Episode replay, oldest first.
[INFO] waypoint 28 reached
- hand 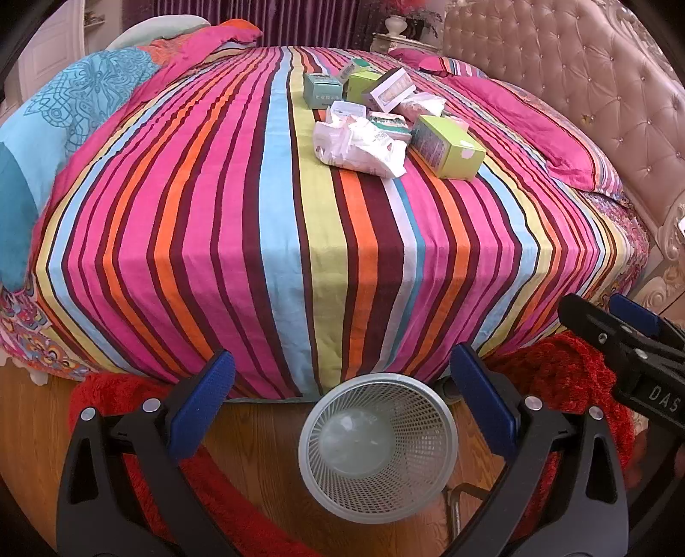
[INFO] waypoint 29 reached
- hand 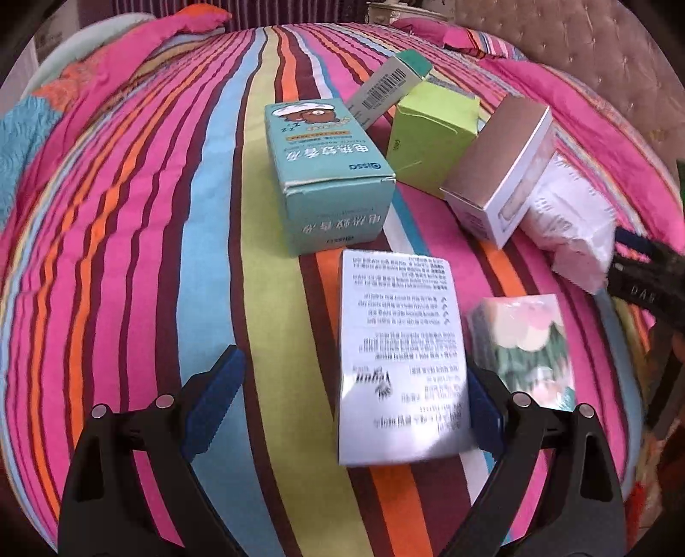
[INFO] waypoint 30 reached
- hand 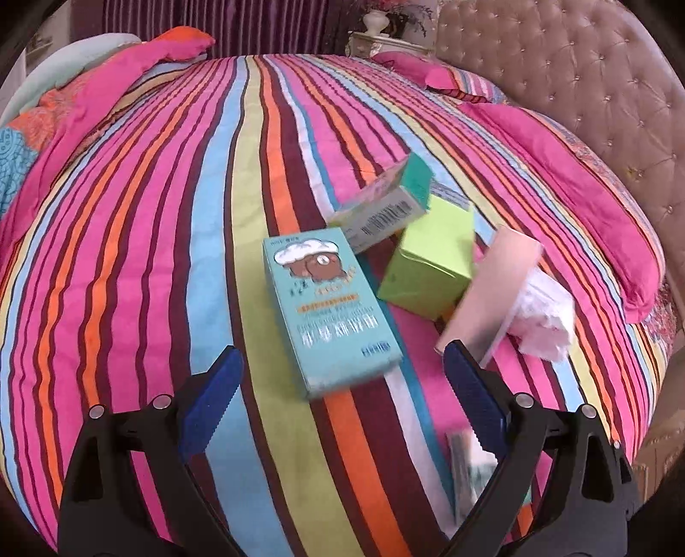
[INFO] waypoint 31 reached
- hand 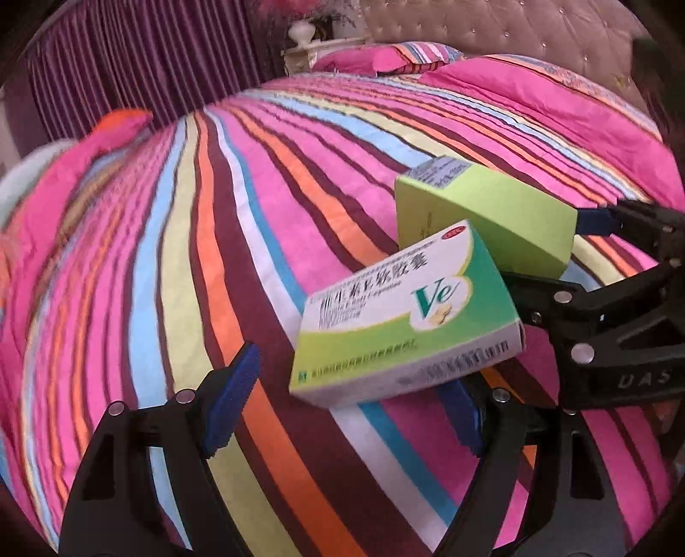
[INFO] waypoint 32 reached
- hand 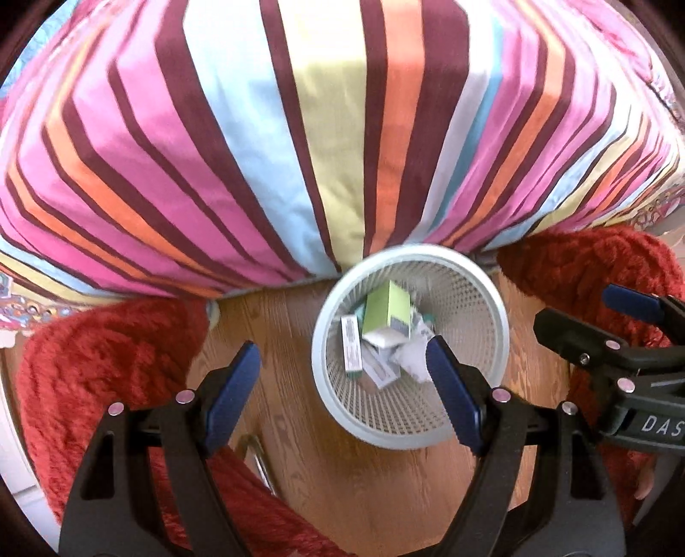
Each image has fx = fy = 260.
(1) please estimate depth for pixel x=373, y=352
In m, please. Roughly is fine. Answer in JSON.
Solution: {"answer_m": 0.43}
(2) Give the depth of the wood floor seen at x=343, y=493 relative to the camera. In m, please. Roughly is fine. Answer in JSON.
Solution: {"answer_m": 0.47}
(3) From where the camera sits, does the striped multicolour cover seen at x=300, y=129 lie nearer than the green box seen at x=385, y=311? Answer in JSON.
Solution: {"answer": true}
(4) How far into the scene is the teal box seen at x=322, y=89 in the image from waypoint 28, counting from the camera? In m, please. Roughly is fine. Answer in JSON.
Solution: {"answer_m": 0.32}
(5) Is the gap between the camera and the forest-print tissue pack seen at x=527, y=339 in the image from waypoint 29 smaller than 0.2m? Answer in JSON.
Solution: {"answer": true}
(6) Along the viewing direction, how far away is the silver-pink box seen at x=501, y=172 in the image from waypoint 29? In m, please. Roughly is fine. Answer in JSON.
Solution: {"answer_m": 0.10}
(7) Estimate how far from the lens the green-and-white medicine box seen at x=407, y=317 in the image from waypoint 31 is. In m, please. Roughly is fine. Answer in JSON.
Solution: {"answer_m": 0.09}
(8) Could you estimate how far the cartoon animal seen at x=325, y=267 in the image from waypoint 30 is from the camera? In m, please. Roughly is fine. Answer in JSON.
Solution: {"answer_m": 0.14}
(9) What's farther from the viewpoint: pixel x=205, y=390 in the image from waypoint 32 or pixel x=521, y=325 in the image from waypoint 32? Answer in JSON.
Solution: {"answer": "pixel x=521, y=325 in the image from waypoint 32"}
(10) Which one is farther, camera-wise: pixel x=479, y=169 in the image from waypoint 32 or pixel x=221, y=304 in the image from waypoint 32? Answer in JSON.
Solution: {"answer": "pixel x=221, y=304 in the image from waypoint 32"}
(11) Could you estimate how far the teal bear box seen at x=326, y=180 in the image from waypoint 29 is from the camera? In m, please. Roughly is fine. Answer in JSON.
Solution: {"answer_m": 0.10}
